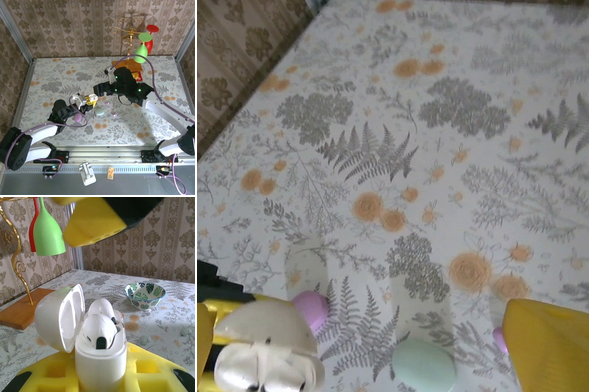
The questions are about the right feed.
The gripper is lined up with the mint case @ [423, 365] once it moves 6.4 centimeters to the right and 19.1 centimeters down.
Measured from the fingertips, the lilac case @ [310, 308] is 28.2 centimeters away.
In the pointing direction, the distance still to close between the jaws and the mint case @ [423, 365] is 12.6 centimeters.
